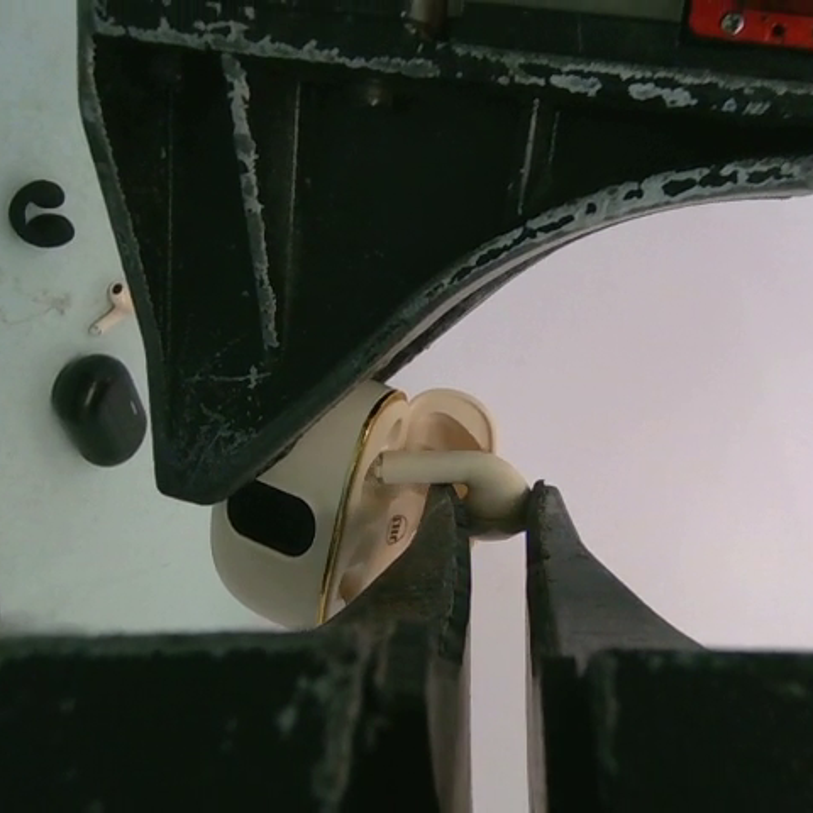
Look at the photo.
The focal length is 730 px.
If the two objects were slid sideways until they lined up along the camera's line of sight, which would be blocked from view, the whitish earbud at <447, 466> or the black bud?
the black bud
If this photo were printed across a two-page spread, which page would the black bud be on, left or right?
left
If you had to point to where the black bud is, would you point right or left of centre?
left
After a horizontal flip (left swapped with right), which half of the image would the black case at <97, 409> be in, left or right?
right
